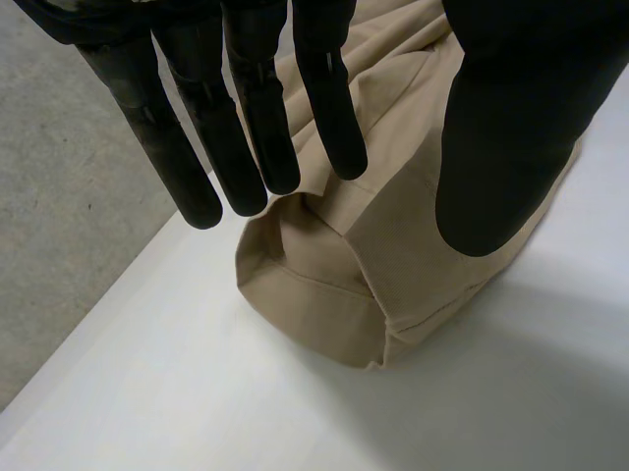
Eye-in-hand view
Input: Give the 3D distance separating the point at (293, 393) and the point at (191, 340). I need it in cm. A rough figure will do. Answer in JSON.
Output: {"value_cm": 11}
Input: Does the camera see the point at (293, 393) from a shorter distance than the point at (429, 447)? Answer in JSON.
Output: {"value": false}
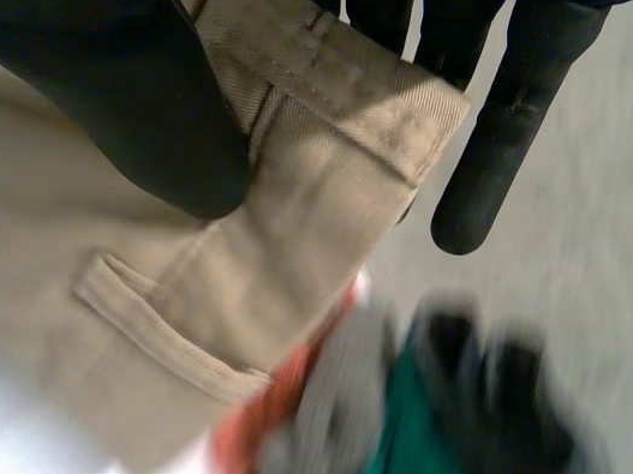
Input: Give the 3D distance separating the point at (526, 259) and the point at (629, 408). I need it in cm. A rough figure will do. Answer in JSON.
Output: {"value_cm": 25}
Input: Does the camera see the point at (262, 420) from a shorter distance than the point at (568, 85)? Answer in JSON.
Output: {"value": true}
